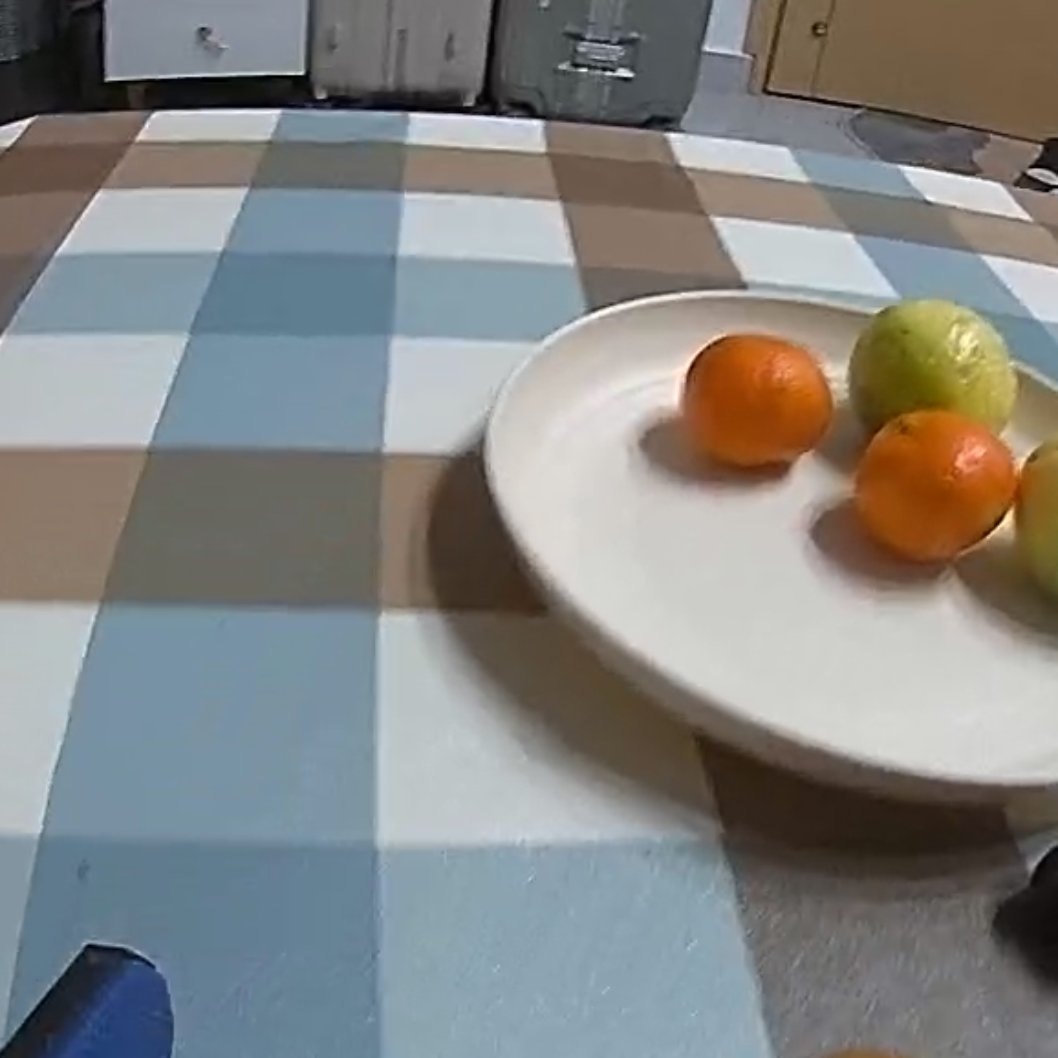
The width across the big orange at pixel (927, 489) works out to 4 centimeters.
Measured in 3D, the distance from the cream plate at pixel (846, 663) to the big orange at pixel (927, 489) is 6 centimeters.
